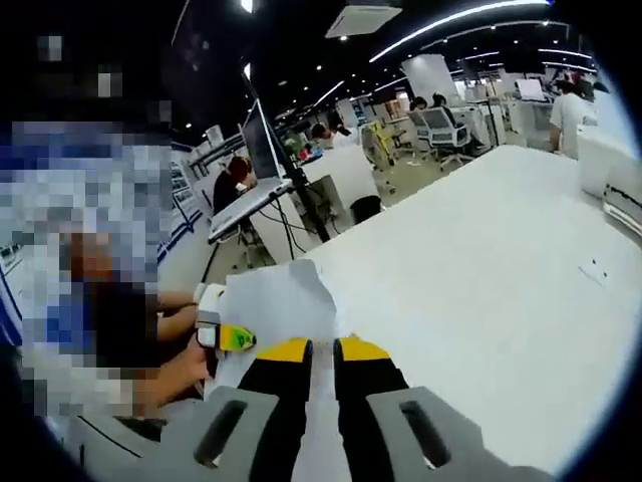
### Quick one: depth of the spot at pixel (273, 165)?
The distance from the camera to the spot at pixel (273, 165) is 53 centimetres.

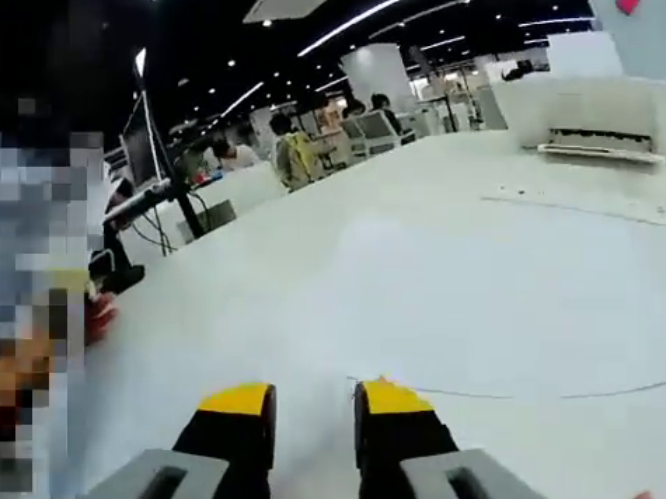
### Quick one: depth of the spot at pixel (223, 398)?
The distance from the camera to the spot at pixel (223, 398) is 9 centimetres.

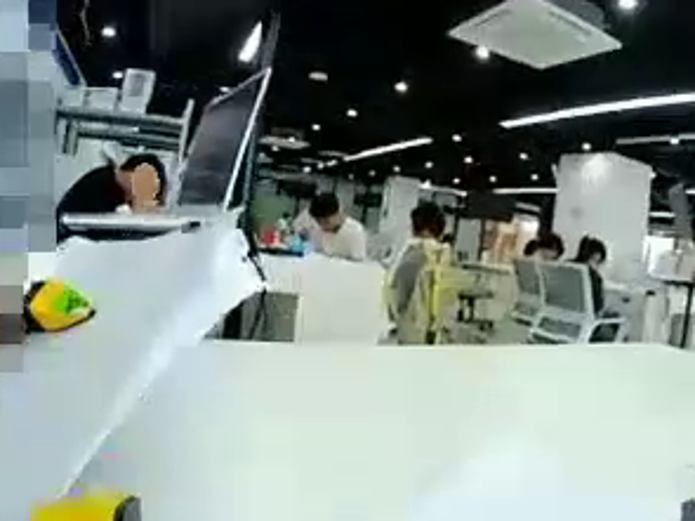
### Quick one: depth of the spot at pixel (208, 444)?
The distance from the camera to the spot at pixel (208, 444) is 31 centimetres.

